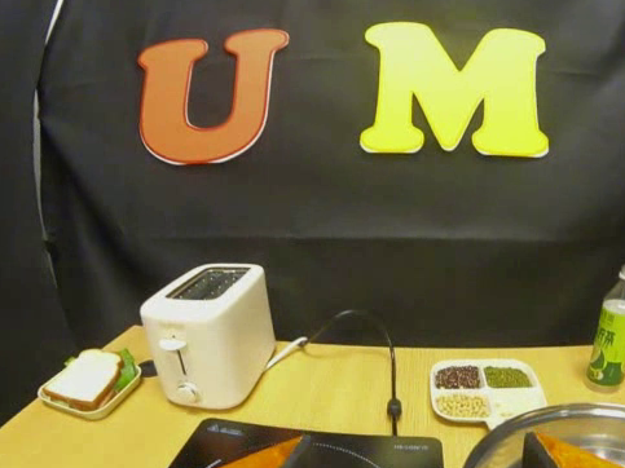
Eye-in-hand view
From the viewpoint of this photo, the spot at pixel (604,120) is 59.2 cm away.
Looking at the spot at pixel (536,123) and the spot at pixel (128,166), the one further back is the spot at pixel (128,166).
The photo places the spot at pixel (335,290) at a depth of 72.1 cm.
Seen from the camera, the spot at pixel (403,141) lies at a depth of 67.9 cm.
